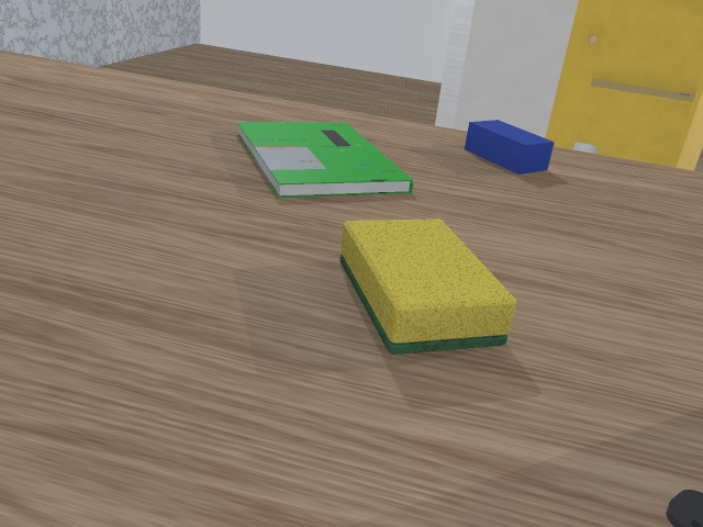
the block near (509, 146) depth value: 25 inches
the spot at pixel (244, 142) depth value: 24 inches
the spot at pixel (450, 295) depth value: 13 inches
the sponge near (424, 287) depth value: 13 inches
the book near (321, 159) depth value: 22 inches
